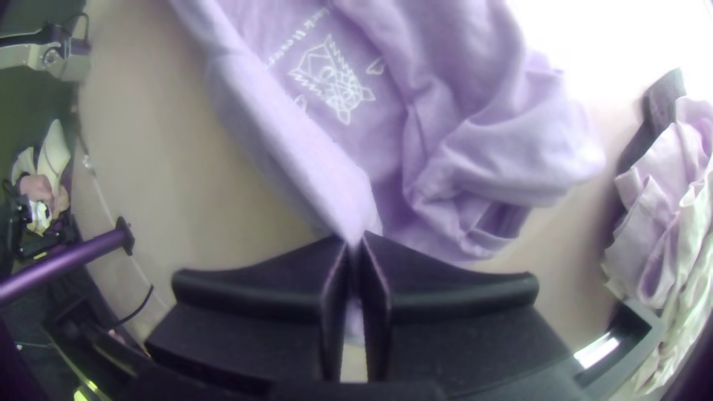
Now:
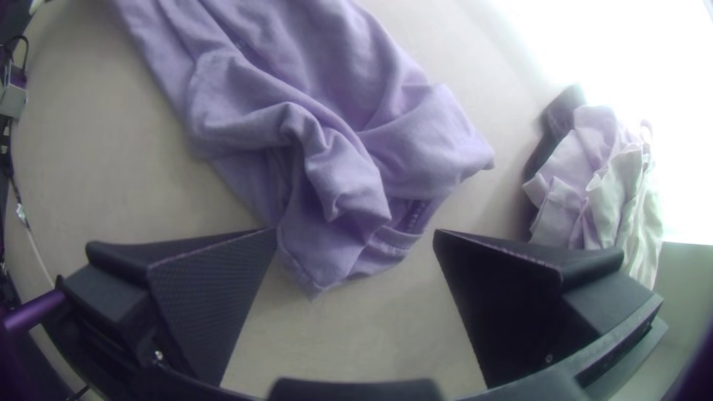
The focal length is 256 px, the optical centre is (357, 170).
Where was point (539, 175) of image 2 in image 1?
[634, 170]
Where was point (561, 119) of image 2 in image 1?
[662, 107]
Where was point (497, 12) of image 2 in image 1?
out of view
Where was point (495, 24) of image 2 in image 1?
out of view
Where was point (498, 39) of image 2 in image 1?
out of view
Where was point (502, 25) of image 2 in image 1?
out of view
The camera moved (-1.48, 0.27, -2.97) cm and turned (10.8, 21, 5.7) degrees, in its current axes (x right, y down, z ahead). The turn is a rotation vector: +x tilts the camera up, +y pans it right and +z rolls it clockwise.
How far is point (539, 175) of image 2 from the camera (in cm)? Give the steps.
In image 1: (634, 170)
Lens distortion: too large to triangulate
Estimated depth ≈ 21.7 cm
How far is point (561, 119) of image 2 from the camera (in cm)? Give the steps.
In image 1: (662, 107)
Lens distortion: too large to triangulate
Estimated depth ≈ 25.8 cm
